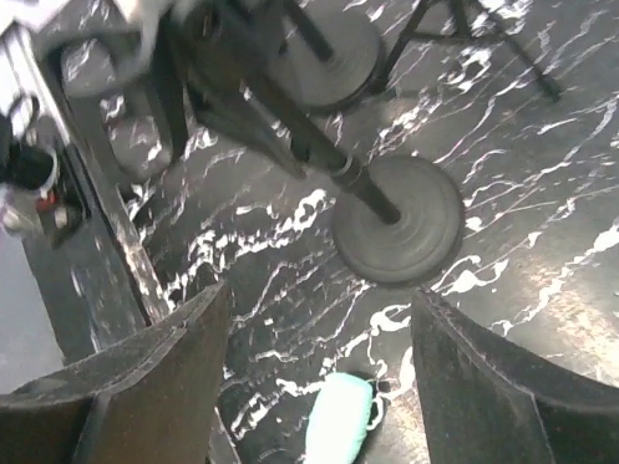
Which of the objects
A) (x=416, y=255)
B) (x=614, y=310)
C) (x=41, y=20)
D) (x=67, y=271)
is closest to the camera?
(x=614, y=310)

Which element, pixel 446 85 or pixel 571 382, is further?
pixel 446 85

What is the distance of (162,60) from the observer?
0.24m

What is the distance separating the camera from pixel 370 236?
0.43 m

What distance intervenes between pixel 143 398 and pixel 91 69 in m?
0.69

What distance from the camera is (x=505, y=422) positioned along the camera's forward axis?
73mm

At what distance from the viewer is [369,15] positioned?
0.49 m

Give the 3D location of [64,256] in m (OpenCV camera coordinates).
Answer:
(-0.301, 0.030, 0.604)

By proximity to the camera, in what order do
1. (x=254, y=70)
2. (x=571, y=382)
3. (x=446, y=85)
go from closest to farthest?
(x=571, y=382), (x=254, y=70), (x=446, y=85)

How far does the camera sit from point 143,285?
1.769 feet

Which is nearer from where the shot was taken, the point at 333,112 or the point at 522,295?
the point at 522,295

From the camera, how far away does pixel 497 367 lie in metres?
0.08

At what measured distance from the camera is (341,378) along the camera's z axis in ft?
1.24

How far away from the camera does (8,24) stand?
774mm

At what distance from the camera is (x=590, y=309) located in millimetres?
343

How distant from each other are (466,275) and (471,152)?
0.345ft

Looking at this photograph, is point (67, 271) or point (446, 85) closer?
point (446, 85)

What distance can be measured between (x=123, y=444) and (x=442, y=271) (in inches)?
13.81

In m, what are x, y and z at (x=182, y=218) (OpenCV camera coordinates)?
(-0.137, -0.015, 0.533)

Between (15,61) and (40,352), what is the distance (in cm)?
46.5

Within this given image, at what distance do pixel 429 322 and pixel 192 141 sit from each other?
0.48 metres

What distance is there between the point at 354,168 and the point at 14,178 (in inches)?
18.32

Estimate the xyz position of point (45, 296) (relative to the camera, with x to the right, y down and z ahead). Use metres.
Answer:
(-0.323, 0.079, 0.602)
